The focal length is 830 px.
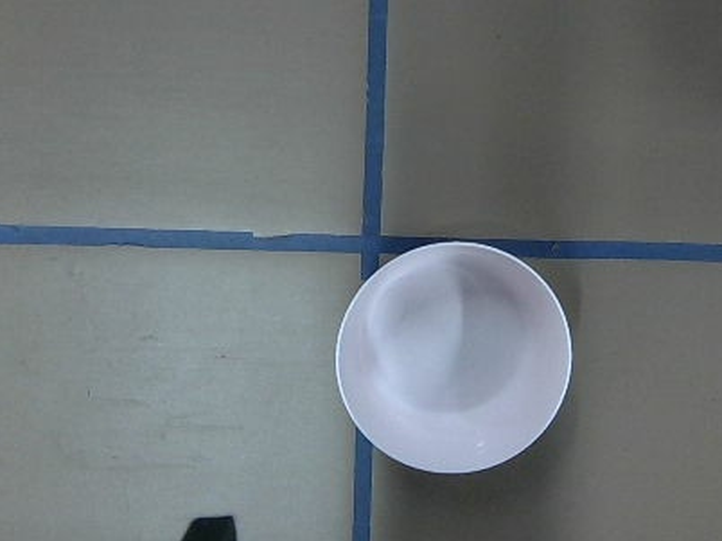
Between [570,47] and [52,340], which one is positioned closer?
[570,47]

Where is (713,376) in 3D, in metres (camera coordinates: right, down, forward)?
(0.201, 0.061, 0.466)

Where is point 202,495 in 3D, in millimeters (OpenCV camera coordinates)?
(-89, 126, 483)

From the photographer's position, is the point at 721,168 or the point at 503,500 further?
the point at 503,500

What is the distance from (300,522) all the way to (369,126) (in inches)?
8.92

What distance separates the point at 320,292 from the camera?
1.516ft

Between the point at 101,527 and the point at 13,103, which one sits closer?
the point at 13,103

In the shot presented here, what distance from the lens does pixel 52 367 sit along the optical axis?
47.2cm

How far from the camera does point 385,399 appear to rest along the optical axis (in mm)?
458

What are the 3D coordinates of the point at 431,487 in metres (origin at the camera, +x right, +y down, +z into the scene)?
(0.041, 0.124, 0.480)

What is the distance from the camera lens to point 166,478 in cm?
48.2

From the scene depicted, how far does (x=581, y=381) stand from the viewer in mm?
468

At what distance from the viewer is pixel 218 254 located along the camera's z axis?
0.459m

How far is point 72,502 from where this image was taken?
1.590ft

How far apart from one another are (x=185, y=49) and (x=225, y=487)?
0.795 feet

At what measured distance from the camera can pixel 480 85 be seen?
44.1cm

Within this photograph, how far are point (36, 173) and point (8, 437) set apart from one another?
147 millimetres

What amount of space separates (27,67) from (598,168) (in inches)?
12.14

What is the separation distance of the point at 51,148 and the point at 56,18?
0.067 metres

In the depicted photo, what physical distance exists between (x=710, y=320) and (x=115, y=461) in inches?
13.48

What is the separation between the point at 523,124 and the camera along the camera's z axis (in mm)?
444
